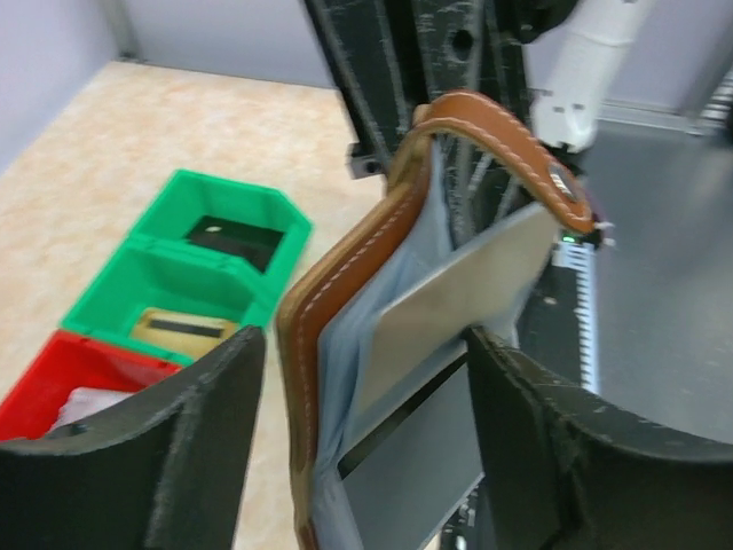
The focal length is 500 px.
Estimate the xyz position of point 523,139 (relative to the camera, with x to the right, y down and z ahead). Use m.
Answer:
(0.033, -0.028, 0.102)

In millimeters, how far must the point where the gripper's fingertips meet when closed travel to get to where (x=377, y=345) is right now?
42

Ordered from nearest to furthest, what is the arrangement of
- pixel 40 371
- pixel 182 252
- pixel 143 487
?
1. pixel 143 487
2. pixel 40 371
3. pixel 182 252

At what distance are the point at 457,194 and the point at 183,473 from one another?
0.343ft

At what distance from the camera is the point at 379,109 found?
0.516ft

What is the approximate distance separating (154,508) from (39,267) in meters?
0.676

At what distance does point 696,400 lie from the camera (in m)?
0.522

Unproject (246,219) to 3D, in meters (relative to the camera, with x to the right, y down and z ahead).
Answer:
(-0.155, -0.072, 0.639)

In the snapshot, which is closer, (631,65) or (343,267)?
(343,267)

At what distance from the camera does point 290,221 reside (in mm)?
621

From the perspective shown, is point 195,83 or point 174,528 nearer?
point 174,528

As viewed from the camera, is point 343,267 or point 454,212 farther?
point 454,212

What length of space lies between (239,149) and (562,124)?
0.471 meters

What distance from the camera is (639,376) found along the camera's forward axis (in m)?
0.539

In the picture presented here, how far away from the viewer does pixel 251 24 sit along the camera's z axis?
33.02 inches

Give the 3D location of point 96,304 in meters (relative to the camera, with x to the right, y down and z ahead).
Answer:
(-0.284, 0.031, 0.517)

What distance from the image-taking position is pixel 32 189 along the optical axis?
0.708 metres

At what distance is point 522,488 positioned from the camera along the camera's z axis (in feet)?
0.315

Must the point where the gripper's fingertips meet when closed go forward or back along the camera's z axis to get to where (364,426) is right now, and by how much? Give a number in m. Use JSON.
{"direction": "back", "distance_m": 0.032}

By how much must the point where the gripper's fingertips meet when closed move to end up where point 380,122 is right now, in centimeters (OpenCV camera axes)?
(0.5, -6.8, 0.9)

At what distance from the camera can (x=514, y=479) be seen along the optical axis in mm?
102

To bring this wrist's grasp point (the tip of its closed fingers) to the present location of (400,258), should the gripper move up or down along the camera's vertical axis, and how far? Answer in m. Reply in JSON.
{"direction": "up", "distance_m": 0.023}

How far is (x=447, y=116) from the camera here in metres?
0.102

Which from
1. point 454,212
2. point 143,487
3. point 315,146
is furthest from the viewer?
point 315,146

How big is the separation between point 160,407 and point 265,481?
1.419 ft

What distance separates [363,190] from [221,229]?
20.6 cm

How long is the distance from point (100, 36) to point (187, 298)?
24.25 inches
